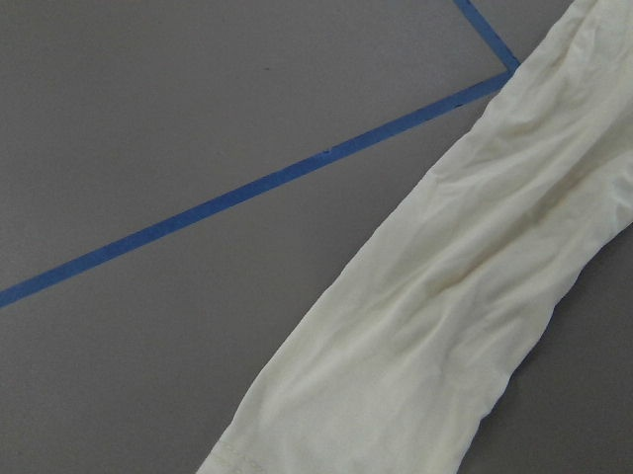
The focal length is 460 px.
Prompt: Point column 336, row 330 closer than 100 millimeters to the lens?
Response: nope

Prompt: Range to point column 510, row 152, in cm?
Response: 26.7 centimeters

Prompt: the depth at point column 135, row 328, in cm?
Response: 25.1 centimeters

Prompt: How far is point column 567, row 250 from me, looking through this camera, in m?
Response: 0.240 meters

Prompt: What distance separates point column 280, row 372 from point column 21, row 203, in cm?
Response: 19.5 centimeters

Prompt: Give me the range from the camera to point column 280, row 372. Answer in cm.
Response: 23.3 centimeters

